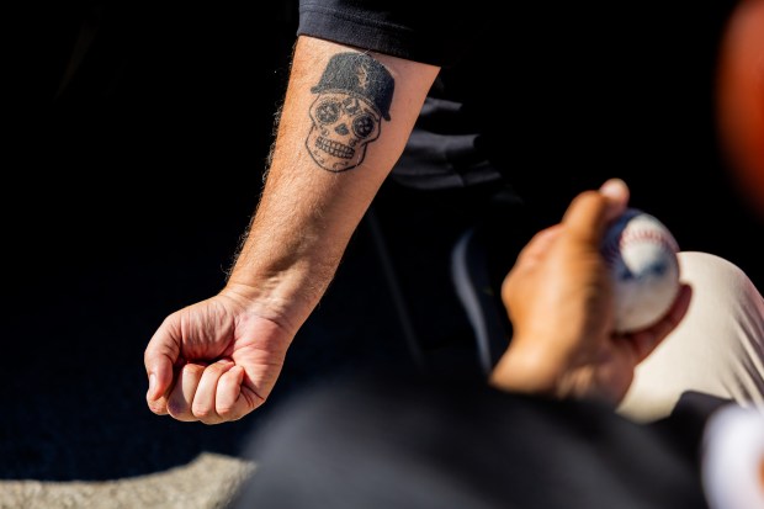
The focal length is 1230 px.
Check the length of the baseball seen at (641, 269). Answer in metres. Probably 0.072 metres.
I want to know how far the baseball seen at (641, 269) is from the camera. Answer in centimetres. I'd estimate 74.4 centimetres.
